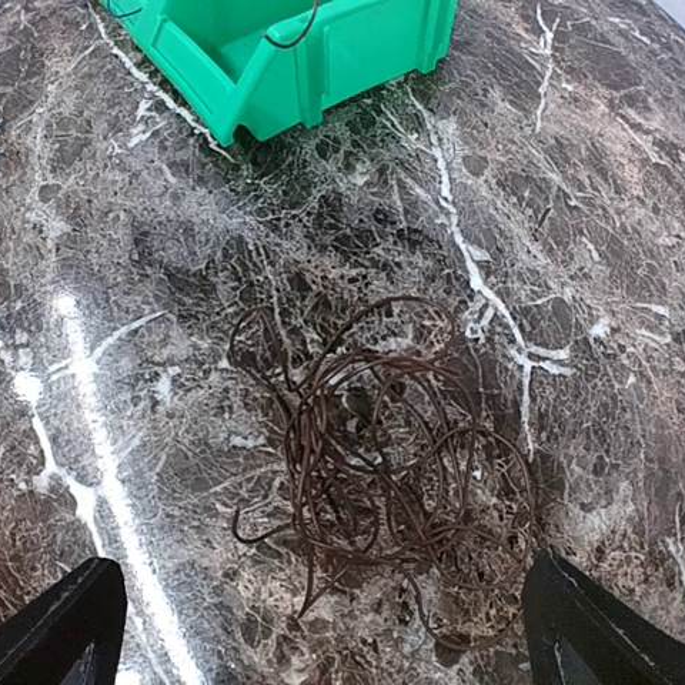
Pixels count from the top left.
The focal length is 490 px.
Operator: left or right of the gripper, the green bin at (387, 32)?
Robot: right
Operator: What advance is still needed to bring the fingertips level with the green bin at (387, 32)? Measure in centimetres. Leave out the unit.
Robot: 22.1
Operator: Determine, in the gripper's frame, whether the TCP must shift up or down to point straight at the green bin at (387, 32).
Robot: up
